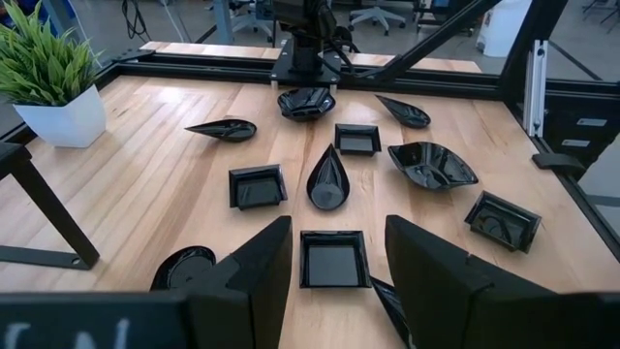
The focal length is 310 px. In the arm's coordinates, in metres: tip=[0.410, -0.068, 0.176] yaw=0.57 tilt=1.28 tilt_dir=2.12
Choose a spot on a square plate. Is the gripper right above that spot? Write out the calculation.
Square plate: at (332, 262)
Where the gripper would land: below the image
Offset right in the image ≈ 0.017 m
Offset up in the image ≈ 0.112 m
Image right, in the arm's axes = (cos(yaw), sin(yaw)) = (cos(0.57), sin(0.57)) = (0.842, 0.540)
Image up, in the arm's axes = (-sin(yaw), cos(yaw)) = (-0.540, 0.842)
Move = offset right · image right + offset up · image up = 0.017 · (0.842, 0.540) + 0.112 · (-0.540, 0.842) = (-0.046, 0.103) m
Target = tip + move = (0.410, -0.068) + (-0.046, 0.103) = (0.364, 0.035) m
Distance to move = √((-0.046)² + 0.103²) = 0.113 m
Lined up (within 0.02 m)? 0.113 ≥ 0.02, so no
